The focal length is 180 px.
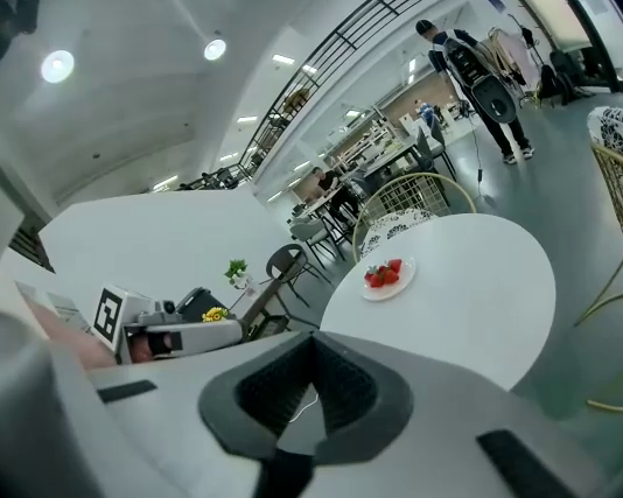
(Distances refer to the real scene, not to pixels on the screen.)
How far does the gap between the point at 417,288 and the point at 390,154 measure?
1.820 m

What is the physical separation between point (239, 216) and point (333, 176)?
2074mm

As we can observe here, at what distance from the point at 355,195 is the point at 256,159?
13.657 feet

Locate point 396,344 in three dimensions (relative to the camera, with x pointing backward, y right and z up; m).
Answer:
(-0.255, 0.140, -0.160)

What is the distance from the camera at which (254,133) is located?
4.850 metres

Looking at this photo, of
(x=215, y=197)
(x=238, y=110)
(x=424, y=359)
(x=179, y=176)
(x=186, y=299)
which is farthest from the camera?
(x=179, y=176)

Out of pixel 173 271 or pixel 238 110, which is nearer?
pixel 173 271

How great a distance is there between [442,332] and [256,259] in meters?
3.292

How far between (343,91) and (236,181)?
4277 millimetres

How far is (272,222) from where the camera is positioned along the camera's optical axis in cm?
401.7

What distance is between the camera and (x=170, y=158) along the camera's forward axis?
4645mm

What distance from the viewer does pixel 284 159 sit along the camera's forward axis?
4.866m

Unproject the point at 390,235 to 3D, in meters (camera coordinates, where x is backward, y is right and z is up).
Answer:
(-0.784, 0.370, 0.066)

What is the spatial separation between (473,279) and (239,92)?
6293 millimetres

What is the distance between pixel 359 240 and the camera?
8.200 ft

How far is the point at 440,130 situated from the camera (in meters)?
1.497

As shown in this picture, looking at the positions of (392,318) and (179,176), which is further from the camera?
(179,176)

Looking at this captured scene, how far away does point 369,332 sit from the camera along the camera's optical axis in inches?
12.38

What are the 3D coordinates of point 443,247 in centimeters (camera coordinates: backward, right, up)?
(-34.3, 30.0, 0.3)

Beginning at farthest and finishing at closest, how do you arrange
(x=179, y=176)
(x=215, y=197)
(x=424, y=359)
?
(x=179, y=176)
(x=215, y=197)
(x=424, y=359)

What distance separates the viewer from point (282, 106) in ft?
13.872

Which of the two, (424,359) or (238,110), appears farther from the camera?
(238,110)

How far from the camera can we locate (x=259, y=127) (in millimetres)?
4709
